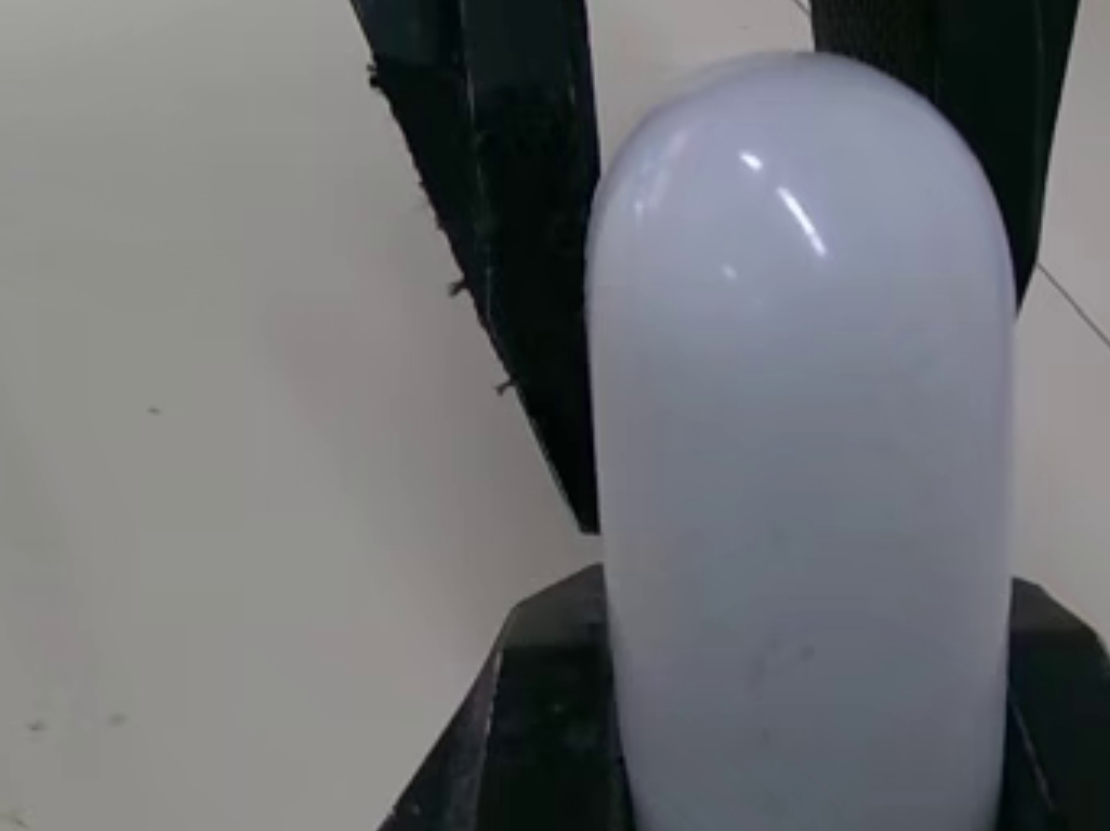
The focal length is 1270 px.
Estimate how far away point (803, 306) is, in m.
0.06
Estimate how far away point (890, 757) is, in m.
0.07
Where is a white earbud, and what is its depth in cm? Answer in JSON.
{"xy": [800, 264], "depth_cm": 6.3}
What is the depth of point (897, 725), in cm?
6.5
